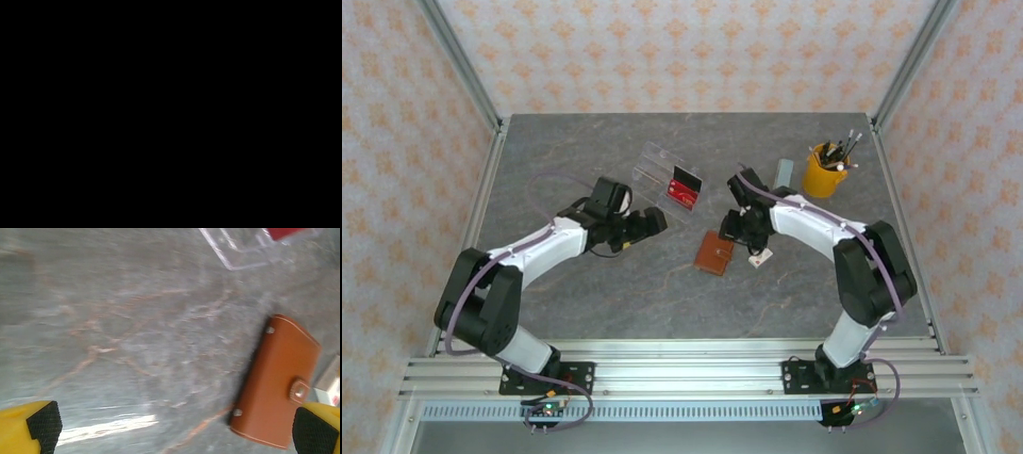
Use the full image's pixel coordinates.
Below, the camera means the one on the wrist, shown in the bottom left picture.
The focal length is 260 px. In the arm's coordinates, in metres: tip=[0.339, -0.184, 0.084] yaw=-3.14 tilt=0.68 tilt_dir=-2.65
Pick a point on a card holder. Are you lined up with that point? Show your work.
Card holder: pixel (276, 383)
Spot straight below the gripper: (106, 362)
Error right in the image ≈ 0.139 m
Error up in the image ≈ -0.041 m
Image right, in the arm's axes = (cos(yaw), sin(yaw)) = (cos(-3.14), sin(-3.14)) = (-1.000, -0.002)
Image up, in the arm's axes = (-sin(yaw), cos(yaw)) = (0.002, -1.000)
Move = error right × image right + error up × image up = 0.139 × (-1.000, -0.002) + (-0.041) × (0.002, -1.000) = (-0.139, 0.041) m
Goal = tip + move = (0.339, -0.184) + (-0.139, 0.041) = (0.200, -0.143) m
Length of the move = √((-0.139)² + 0.041²) = 0.145 m
Lined up (within 0.02 m)? 0.145 ≥ 0.02, so no
